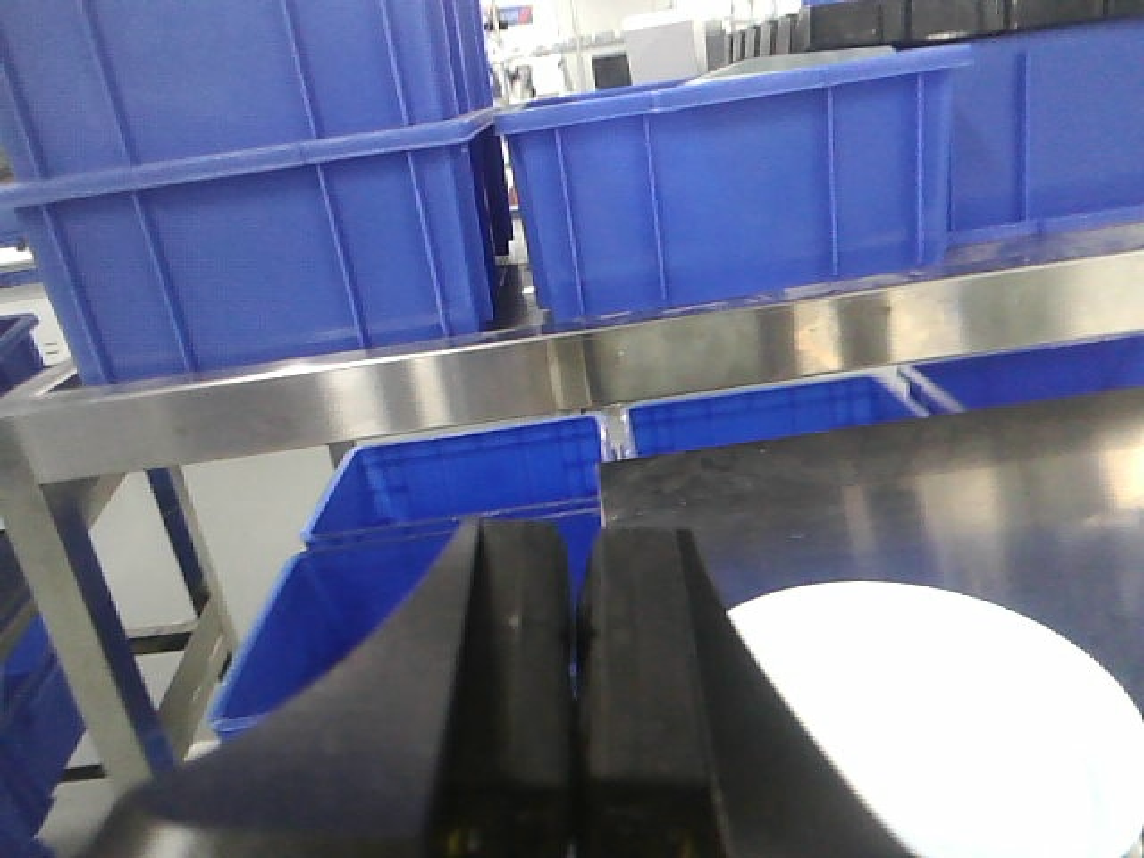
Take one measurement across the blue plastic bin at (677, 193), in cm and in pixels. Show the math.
Actual size ≈ 32.2 cm
Opposite edges: (522, 214), (947, 159)
Size in the image = √((947 − 522)² + (214 − 159)²) = 429 px
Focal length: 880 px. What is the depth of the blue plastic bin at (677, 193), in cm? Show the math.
Depth = focal length × actual size ÷ size in the image = 880 × 32.2 ÷ 429 = 66.1 cm
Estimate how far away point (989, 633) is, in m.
0.405
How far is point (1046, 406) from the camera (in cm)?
64.1
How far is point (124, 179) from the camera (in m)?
0.637
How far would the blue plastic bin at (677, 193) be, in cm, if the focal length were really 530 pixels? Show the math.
Depth = focal length × actual size ÷ size in the image = 530 × 32.2 ÷ 429 = 39.8 cm
